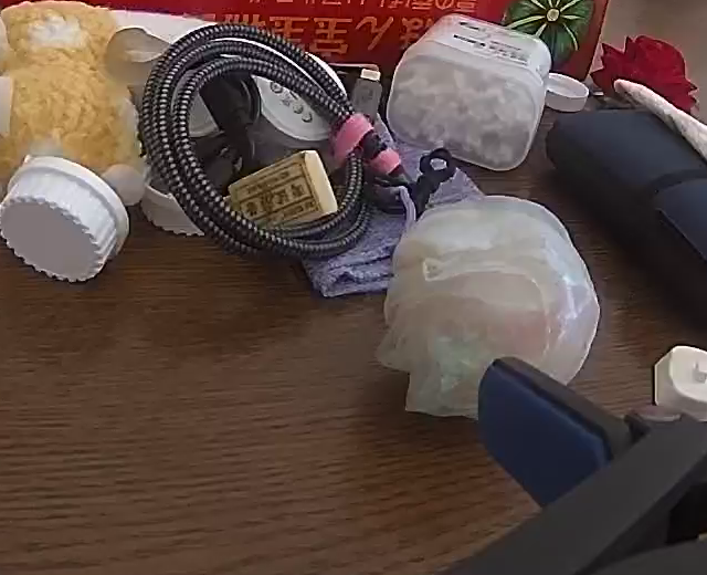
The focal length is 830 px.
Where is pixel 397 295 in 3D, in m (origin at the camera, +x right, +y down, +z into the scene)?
(0.012, 0.002, 0.218)

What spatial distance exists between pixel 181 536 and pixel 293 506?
1.16 inches

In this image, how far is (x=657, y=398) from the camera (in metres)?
0.255

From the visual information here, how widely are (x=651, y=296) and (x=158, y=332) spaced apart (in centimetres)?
18.3

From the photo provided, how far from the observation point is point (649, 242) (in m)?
0.306

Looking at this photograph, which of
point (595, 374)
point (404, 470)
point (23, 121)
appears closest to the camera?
point (404, 470)

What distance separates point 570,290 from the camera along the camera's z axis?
0.202 m

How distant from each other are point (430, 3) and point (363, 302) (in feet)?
0.642

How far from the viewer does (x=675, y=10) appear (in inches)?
25.74

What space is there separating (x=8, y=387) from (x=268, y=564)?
3.49 inches

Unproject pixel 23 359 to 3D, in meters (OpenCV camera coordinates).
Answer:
(-0.094, 0.023, 0.225)

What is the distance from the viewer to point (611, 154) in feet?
1.091

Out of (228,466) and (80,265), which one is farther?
(80,265)

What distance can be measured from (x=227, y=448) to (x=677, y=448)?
0.482ft

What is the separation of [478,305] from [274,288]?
0.090m

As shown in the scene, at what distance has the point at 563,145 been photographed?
1.146 feet

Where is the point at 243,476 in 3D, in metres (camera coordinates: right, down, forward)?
(-0.027, 0.049, 0.210)

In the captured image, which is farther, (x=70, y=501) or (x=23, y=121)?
(x=23, y=121)

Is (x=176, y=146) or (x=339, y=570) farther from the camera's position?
(x=176, y=146)

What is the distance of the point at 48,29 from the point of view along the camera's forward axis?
0.276 metres

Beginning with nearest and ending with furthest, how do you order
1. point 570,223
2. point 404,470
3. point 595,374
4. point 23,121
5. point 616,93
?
point 404,470
point 23,121
point 595,374
point 570,223
point 616,93

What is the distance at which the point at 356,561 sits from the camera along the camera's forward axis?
0.195 metres

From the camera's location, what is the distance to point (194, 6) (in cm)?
36.3
